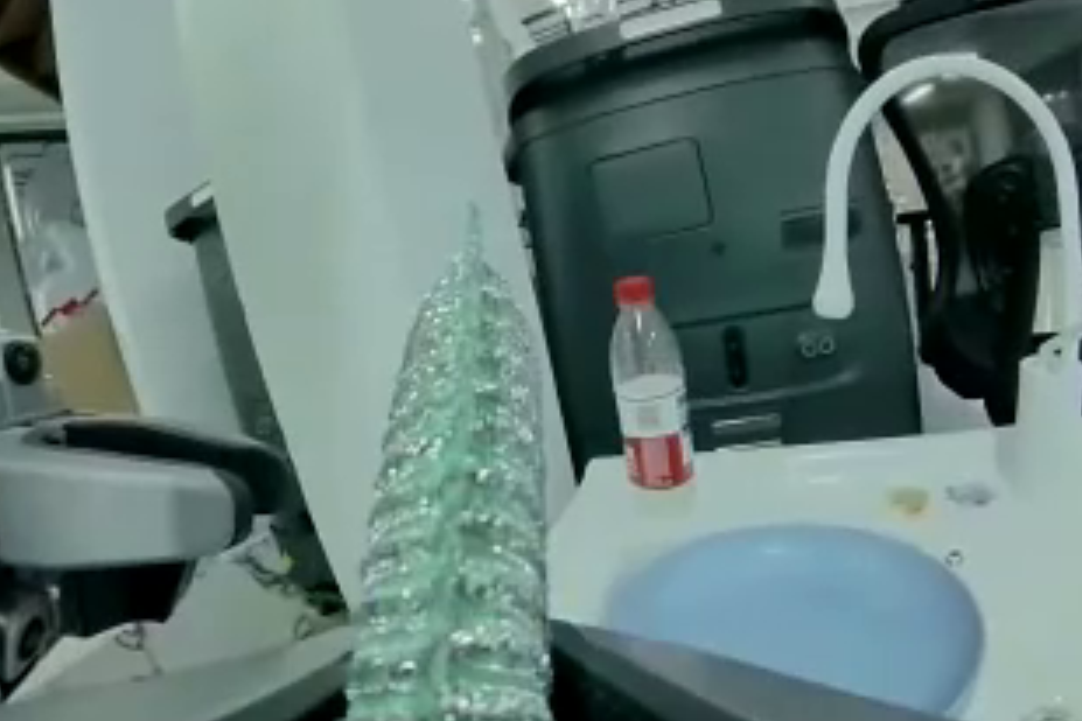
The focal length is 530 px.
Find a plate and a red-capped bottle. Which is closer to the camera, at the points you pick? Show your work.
Plate: at (796, 617), depth ≈ 33.4 cm
Red-capped bottle: at (653, 379), depth ≈ 45.0 cm
Comparison: 33.4 < 45.0
Closer: plate
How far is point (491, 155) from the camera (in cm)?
57.3
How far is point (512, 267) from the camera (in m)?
0.59
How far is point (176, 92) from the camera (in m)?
1.13
